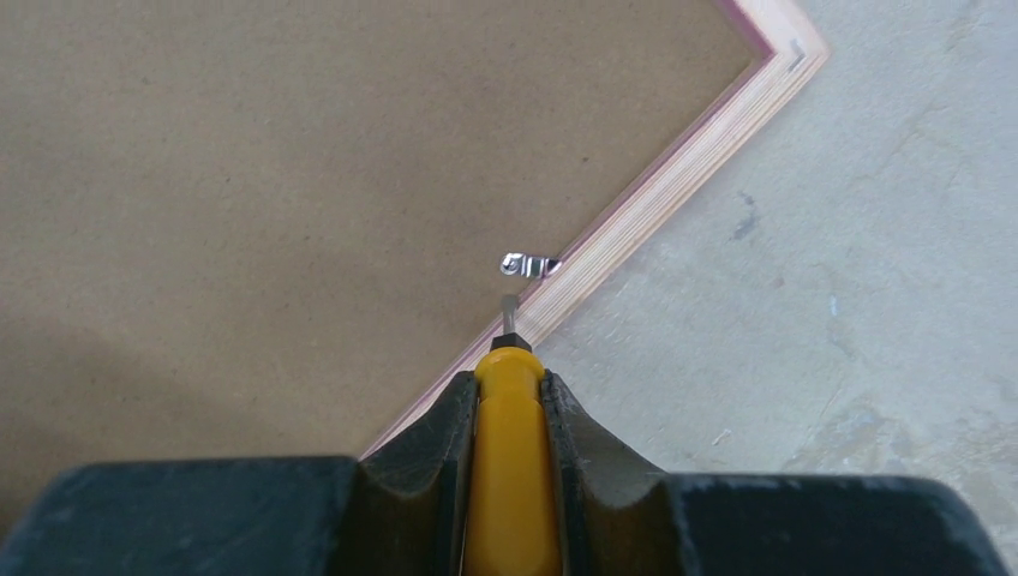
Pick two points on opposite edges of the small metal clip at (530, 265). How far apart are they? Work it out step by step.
Real size ~ 2.1 cm
Edges: (501, 262), (555, 269)
Size in the image = sqrt((555 - 501)**2 + (269 - 262)**2) = 54 px
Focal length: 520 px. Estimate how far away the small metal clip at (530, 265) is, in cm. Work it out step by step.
Depth = focal length * real size / size in the image = 520 * 2.1 / 54 = 20.2 cm
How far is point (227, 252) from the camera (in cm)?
18.7
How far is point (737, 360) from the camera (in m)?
0.22
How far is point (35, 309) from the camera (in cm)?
18.7
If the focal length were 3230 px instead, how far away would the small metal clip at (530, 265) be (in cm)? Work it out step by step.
Depth = focal length * real size / size in the image = 3230 * 2.1 / 54 = 125.6 cm
